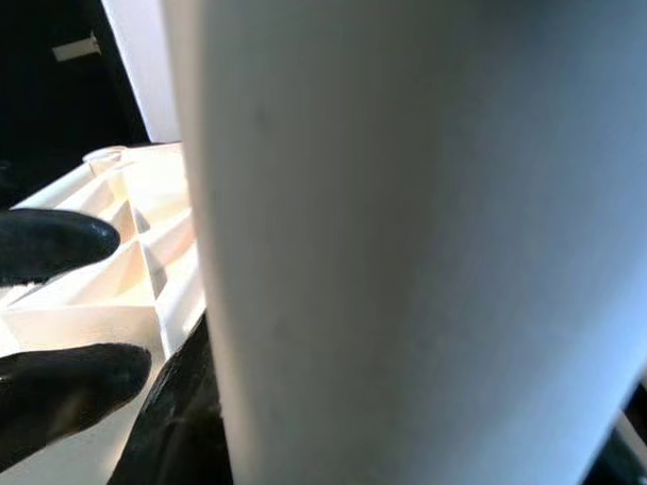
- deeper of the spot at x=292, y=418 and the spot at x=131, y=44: spot at x=131, y=44
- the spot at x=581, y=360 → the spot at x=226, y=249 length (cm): 5
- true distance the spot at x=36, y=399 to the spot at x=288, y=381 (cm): 7
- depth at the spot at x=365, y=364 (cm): 6
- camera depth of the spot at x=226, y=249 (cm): 6
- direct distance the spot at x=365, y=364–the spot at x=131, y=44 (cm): 80
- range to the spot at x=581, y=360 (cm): 6
